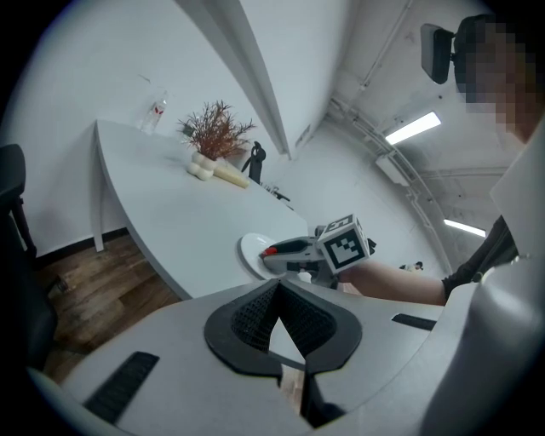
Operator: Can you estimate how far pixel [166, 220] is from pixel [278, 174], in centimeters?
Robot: About 328.8 cm, straight-line.
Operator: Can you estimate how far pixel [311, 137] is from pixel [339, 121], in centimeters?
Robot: About 89.0 cm, straight-line.
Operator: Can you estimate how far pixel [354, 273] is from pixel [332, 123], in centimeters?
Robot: About 405.9 cm, straight-line.
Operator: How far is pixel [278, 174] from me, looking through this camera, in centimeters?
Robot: 326.3 cm from the camera.
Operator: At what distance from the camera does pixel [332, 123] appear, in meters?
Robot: I'd say 2.908 m.
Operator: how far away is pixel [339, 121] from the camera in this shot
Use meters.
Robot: 2.732 m.
